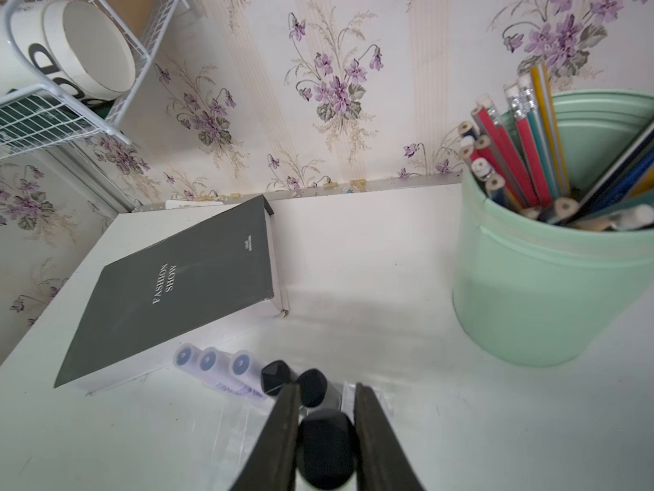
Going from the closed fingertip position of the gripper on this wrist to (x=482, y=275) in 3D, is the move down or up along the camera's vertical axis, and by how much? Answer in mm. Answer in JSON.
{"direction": "up", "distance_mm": 33}

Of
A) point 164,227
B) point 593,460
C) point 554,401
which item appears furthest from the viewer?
point 164,227

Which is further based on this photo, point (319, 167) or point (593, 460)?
point (319, 167)

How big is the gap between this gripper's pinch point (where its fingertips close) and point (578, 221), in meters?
0.128

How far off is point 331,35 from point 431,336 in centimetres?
32.2

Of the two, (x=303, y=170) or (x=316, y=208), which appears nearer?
(x=316, y=208)

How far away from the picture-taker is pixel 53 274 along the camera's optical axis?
1.683ft

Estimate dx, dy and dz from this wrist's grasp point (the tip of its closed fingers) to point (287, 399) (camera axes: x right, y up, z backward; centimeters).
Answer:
(-1.1, 0.6, 1.1)

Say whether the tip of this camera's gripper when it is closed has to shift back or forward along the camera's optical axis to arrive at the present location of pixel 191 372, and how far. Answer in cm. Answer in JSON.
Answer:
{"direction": "forward", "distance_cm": 9.7}

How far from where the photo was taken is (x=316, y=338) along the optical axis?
290 mm

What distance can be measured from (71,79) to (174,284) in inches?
8.37

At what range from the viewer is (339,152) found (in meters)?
0.416

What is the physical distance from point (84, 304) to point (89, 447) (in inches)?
9.06

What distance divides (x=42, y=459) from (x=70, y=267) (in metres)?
0.355

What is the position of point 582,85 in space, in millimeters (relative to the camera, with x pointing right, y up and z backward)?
(274, 161, -299)

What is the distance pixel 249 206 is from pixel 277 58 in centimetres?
17.9

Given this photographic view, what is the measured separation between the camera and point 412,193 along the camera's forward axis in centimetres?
37.1

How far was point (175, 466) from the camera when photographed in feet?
0.845

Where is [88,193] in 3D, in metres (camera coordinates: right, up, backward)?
(-0.499, 0.101, -0.565)

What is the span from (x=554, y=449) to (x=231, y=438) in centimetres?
25.7

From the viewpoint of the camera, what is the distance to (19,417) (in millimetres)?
346

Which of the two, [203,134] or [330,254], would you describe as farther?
[203,134]

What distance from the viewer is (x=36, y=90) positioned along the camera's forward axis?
19.2 centimetres

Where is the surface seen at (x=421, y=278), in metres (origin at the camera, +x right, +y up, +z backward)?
(0.100, -0.032, -0.296)

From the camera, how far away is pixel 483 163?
5.38 inches

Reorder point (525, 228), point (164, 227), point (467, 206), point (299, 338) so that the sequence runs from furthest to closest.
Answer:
1. point (164, 227)
2. point (299, 338)
3. point (467, 206)
4. point (525, 228)

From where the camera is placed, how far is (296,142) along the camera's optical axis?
0.420 m
